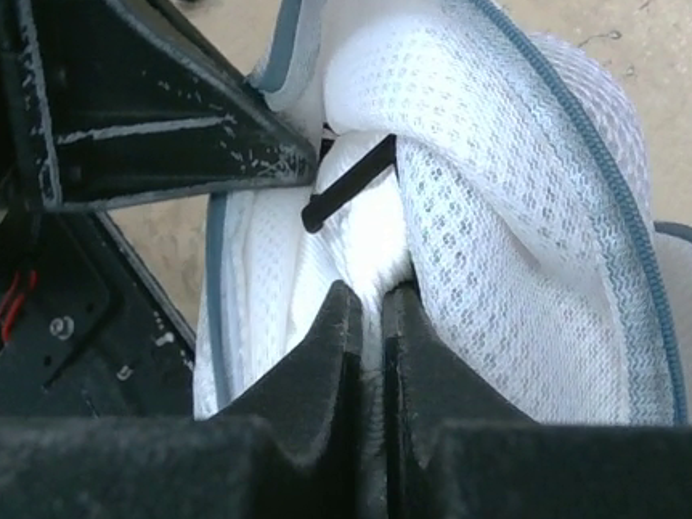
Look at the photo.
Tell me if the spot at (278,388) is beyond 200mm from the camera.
no

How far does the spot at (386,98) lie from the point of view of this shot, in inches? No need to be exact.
5in

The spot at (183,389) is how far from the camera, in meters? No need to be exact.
0.37m

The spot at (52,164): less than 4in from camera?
no

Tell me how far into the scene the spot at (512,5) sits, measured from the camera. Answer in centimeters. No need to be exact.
32cm

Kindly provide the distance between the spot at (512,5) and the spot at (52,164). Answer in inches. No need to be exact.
9in

